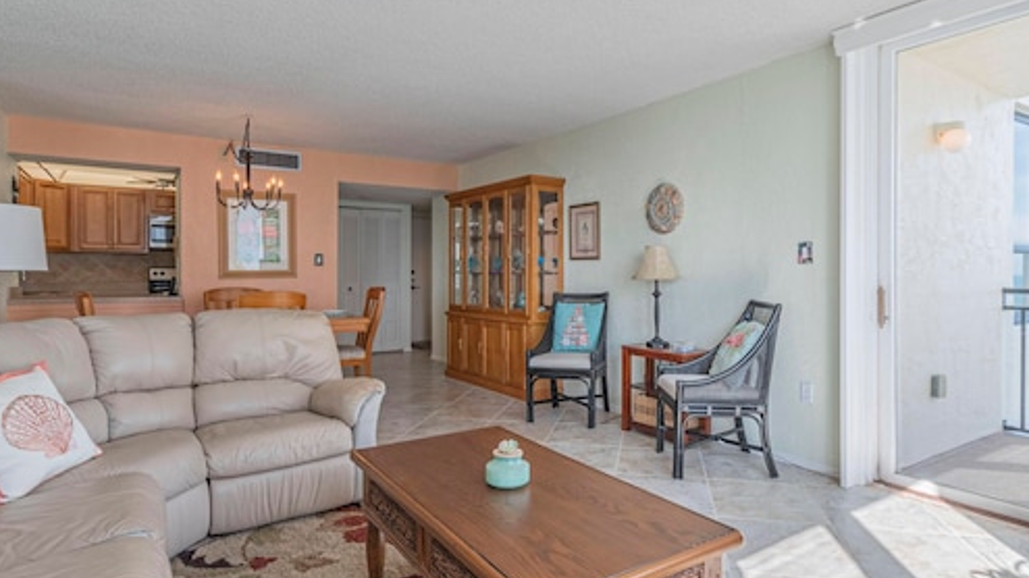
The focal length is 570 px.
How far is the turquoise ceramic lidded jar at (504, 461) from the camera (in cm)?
170.0
